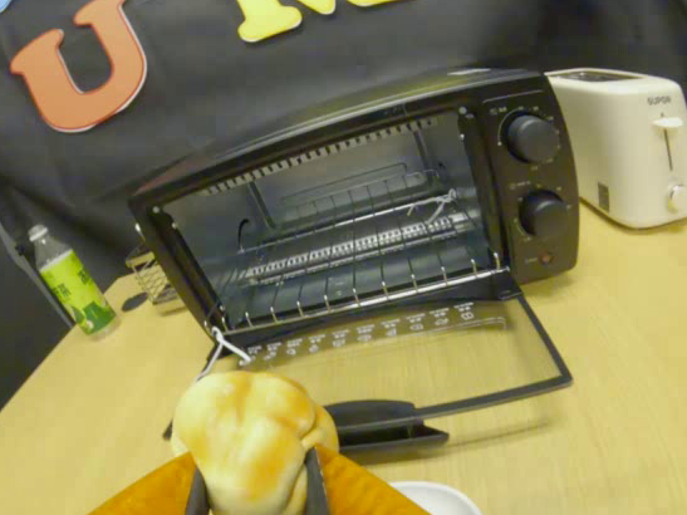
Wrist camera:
How far away from the viewer does the spot at pixel (73,82) sit? Report lengths in m. -> 0.608 m
The spot at pixel (343,392) and the open toaster oven at pixel (359,205): distance? Report lengths in m. -> 0.276 m
So how far is the spot at pixel (281,486) from the spot at pixel (19,495)? Report lengths in m. -> 0.340 m
Which object, the open toaster oven at pixel (359,205) or the spot at pixel (481,249), has more distance to the camera? -> The open toaster oven at pixel (359,205)
